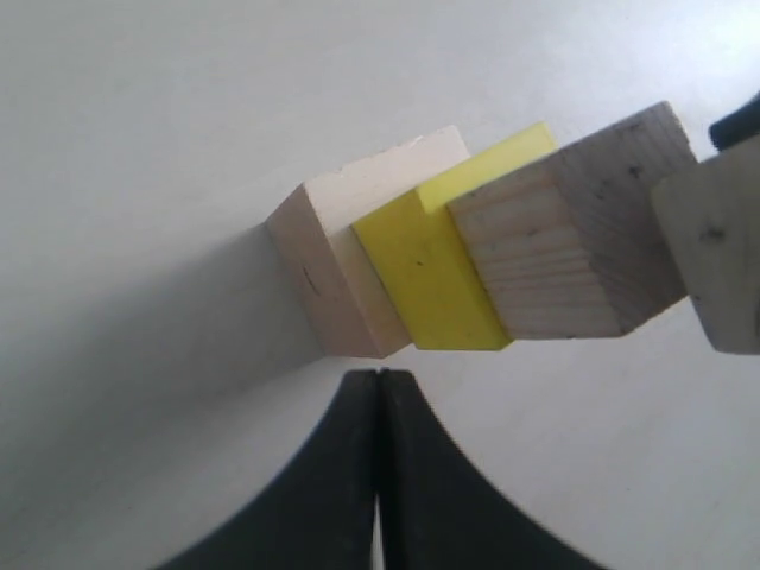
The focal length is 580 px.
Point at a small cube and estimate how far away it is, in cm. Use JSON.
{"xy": [565, 244], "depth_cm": 14.6}
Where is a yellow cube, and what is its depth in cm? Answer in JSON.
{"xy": [412, 244], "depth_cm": 20.1}
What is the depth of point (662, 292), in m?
0.143
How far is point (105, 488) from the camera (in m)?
0.263
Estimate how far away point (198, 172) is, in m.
0.299
